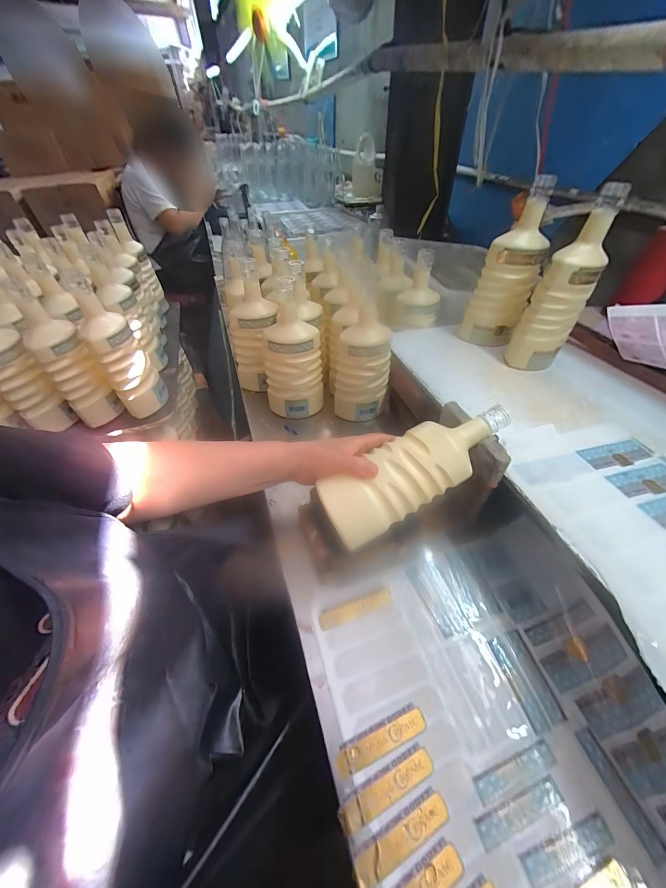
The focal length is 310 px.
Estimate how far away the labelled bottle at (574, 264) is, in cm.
49.0
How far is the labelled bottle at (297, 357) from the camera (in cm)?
57.9
